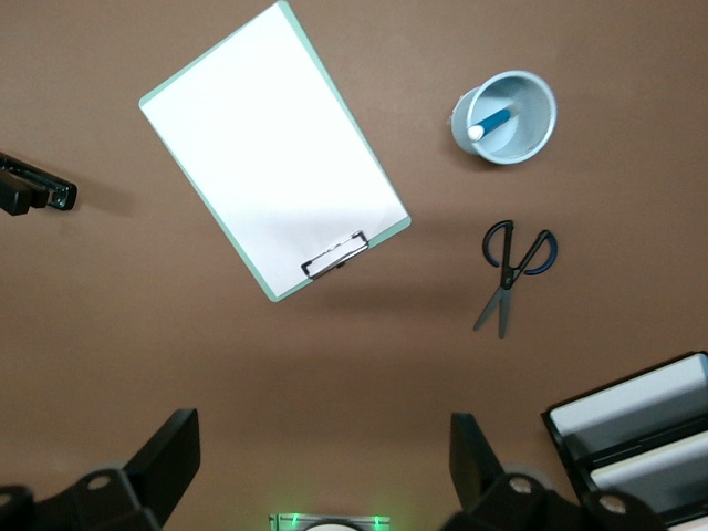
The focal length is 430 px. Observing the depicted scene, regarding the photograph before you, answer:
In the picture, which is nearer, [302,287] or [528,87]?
[528,87]

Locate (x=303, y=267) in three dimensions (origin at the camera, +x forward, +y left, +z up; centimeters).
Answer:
(57.7, 7.1, 0.0)

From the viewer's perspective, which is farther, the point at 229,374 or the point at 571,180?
the point at 229,374

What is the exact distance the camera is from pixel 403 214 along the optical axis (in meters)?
0.557

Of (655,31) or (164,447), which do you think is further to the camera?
(655,31)

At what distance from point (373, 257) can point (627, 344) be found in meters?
0.379

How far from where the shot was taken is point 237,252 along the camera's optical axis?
58.0 cm

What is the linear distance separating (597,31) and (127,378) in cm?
78.0

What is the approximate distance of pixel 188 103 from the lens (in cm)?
53.0

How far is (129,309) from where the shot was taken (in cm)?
60.8

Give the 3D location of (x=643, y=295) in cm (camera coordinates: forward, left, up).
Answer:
(57.6, -38.9, -3.9)

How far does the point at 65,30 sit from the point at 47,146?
0.144 metres

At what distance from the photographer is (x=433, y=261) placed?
0.574 metres

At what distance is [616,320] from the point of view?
23.10 inches

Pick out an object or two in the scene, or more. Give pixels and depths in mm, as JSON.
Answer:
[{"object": "marker", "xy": [489, 123], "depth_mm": 447}]

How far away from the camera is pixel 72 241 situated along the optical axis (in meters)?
0.584

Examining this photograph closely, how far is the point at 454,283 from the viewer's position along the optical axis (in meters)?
0.581

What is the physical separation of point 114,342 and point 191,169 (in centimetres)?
28.5
